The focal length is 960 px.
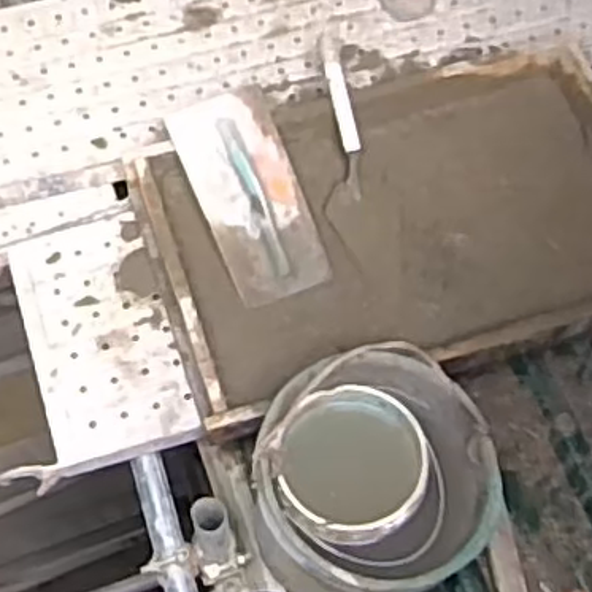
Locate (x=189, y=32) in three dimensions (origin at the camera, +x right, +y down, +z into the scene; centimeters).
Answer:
(-19.8, -48.5, 178.5)

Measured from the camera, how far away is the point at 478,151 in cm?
167.9

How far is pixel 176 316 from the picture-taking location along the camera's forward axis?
1481 mm

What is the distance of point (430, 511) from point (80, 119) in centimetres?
90.2

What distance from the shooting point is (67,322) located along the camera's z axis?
5.002 feet

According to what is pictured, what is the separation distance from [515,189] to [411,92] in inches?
9.99

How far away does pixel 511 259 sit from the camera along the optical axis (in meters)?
1.619

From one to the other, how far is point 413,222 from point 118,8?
27.67 inches

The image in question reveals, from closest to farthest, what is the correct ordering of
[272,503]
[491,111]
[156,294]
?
[272,503], [156,294], [491,111]

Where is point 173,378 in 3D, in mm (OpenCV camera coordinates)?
(-192, 130, 1490)

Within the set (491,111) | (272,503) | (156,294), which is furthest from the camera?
(491,111)

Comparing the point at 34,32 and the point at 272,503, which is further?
the point at 34,32

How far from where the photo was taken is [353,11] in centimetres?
183.5

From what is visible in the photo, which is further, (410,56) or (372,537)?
(410,56)

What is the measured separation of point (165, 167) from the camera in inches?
60.39

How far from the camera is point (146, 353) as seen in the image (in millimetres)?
1509

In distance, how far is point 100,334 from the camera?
1511 mm

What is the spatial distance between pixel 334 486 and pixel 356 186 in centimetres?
53.4

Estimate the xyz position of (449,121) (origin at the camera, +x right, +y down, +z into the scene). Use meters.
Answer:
(0.263, -0.299, 1.699)

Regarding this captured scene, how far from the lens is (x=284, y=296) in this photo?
151.5cm

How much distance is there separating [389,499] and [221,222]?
512 millimetres

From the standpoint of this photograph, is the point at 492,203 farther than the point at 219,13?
No

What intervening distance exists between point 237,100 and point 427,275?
1.360ft
